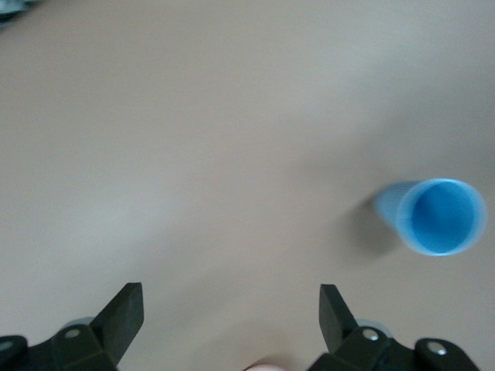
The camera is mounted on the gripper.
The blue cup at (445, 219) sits 30.2 centimeters from the gripper's fingertips.
